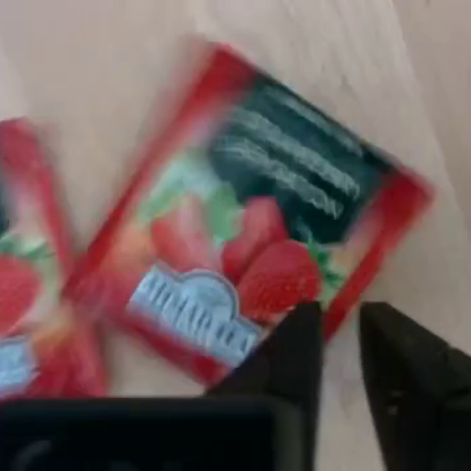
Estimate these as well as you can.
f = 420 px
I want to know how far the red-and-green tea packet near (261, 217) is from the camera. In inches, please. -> Around 4.2 inches
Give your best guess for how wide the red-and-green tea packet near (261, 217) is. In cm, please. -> Around 6.5 centimeters
